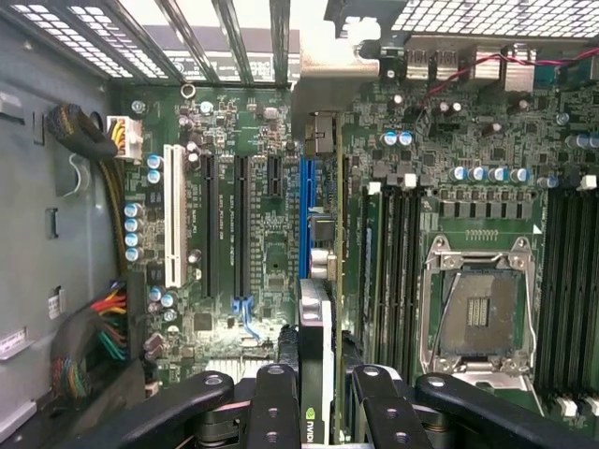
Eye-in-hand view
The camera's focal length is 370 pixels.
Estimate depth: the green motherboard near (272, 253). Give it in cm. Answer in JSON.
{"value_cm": 23.8}
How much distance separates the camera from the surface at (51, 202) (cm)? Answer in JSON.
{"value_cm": 17.3}
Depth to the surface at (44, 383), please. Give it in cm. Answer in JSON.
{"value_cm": 16.6}
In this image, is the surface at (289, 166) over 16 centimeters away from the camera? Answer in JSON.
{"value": true}
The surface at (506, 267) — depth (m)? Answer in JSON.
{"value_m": 0.244}
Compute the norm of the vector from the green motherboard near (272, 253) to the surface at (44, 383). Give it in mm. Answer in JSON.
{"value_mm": 134}
